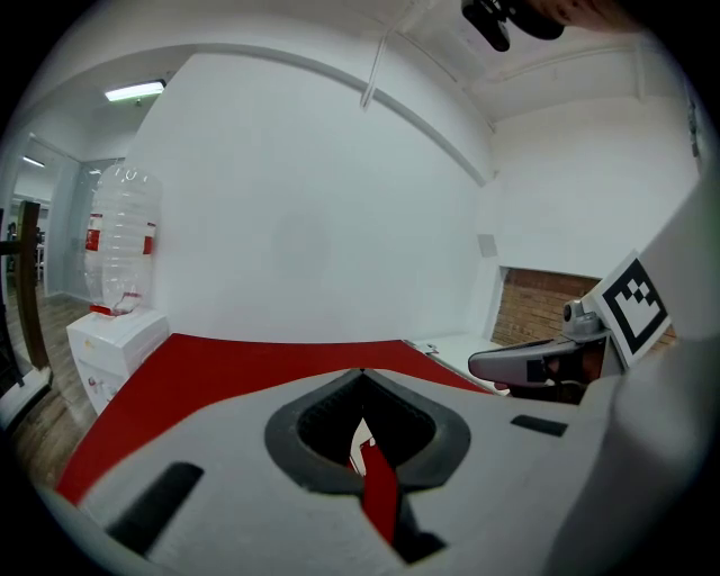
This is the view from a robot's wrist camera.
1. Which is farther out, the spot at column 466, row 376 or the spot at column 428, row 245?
the spot at column 428, row 245
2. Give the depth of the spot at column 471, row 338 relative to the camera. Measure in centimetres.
~125.8 centimetres
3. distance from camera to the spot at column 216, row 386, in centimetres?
~34.9 centimetres
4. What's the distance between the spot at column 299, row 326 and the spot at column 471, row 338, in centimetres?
~135.0 centimetres
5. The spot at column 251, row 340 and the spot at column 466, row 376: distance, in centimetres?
~99.7 centimetres
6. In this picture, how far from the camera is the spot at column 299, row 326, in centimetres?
~72.2 centimetres
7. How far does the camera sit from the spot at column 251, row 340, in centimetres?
~63.0 centimetres
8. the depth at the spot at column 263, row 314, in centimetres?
~64.2 centimetres
